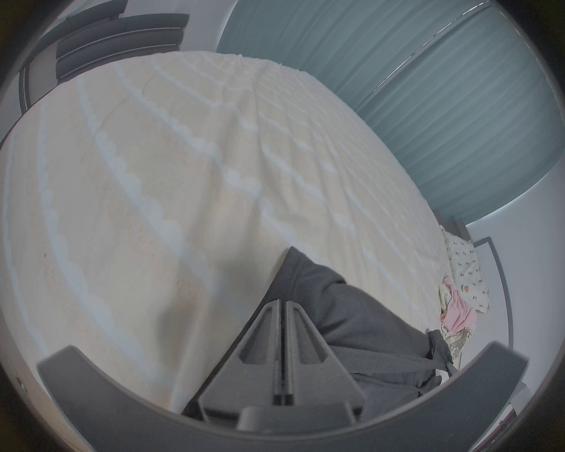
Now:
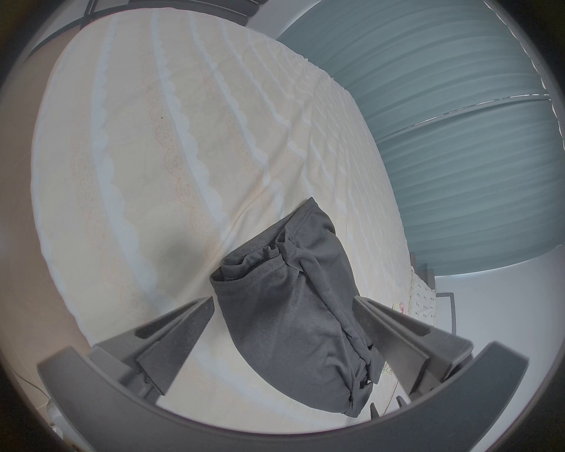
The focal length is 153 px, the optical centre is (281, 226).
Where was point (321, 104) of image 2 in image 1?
[272, 94]
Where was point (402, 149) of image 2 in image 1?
[384, 107]
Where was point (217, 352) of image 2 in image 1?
out of view
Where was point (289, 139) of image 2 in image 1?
[222, 169]
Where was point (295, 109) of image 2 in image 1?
[228, 116]
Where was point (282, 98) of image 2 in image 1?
[205, 111]
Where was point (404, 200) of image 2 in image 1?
[407, 159]
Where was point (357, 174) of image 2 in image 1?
[351, 159]
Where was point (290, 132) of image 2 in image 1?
[223, 157]
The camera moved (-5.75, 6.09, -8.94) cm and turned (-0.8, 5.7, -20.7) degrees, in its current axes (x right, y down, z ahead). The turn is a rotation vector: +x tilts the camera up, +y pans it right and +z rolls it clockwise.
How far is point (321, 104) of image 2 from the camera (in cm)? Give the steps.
In image 1: (272, 94)
Lens distortion: too large to triangulate
Depth ≈ 37.6 cm
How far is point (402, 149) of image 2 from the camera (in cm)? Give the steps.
In image 1: (384, 107)
Lens distortion: too large to triangulate
Depth ≈ 106.8 cm
